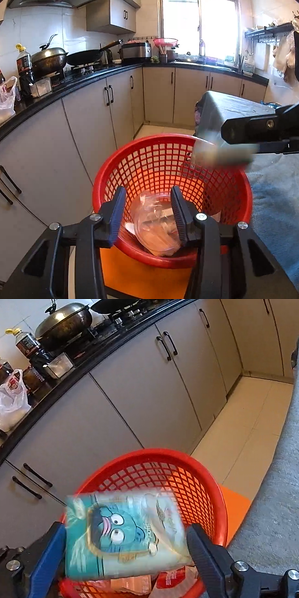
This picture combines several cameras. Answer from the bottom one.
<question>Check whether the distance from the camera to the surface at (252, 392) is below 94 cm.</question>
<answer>no</answer>
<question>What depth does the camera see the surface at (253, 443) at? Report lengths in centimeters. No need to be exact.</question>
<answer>roughly 104 cm</answer>
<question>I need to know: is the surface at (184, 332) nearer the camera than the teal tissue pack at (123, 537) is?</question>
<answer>no</answer>
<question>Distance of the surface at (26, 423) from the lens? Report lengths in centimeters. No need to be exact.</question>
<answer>roughly 50 cm</answer>
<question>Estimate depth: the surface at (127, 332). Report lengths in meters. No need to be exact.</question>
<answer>roughly 0.67 m</answer>
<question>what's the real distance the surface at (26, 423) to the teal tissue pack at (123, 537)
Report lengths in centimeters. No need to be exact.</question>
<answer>roughly 55 cm</answer>
